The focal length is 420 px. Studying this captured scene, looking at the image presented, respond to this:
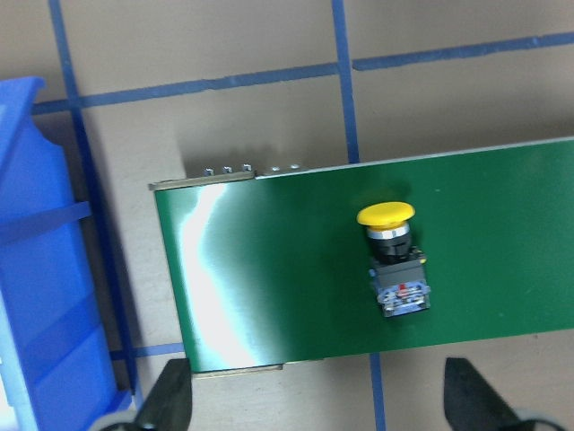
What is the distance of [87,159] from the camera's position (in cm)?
37.3

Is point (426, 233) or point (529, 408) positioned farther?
point (529, 408)

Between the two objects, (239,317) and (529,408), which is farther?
(529,408)

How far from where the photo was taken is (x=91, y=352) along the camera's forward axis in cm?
37.0

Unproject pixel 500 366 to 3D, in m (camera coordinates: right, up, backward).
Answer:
(0.209, -0.149, -0.413)

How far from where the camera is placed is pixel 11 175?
28.6 cm

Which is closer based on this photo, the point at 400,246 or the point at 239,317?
the point at 400,246

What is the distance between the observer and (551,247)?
12.59 inches

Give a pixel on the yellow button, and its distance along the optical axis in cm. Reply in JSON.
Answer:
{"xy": [395, 262], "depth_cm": 30.6}

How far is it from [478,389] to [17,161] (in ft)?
1.039

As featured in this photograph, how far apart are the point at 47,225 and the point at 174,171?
111 mm

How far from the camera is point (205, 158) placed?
1.226 ft

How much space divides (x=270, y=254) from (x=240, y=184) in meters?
0.058

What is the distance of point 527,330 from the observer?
1.074 ft

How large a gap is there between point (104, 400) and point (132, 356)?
4.3cm

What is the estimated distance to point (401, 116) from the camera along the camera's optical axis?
0.369m

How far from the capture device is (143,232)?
1.264ft

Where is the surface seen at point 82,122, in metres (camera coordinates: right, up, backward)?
(-0.182, 0.084, -0.367)
